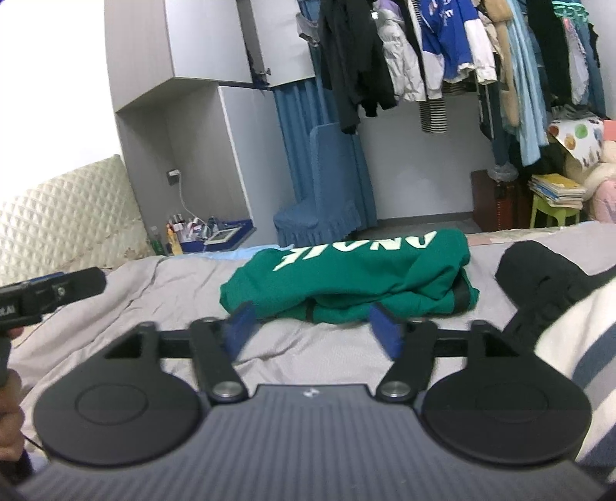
Find the depth of pixel 444,297.
Answer: Roughly 1.6 feet.
distance from camera to the black garment seen at 538,270?
Answer: I'd estimate 1.3 feet.
How far back is pixel 343,194 relative to pixel 373,40, as seen by the camera?
Answer: 2.5 feet.
So which is further, pixel 415,257 or pixel 421,119?
Answer: It's pixel 421,119.
From the camera's point of view, how much farther is pixel 307,166 than pixel 217,169?
Answer: 2.3 feet.
How far is pixel 343,194 away from pixel 421,119?
Answer: approx 3.0 feet
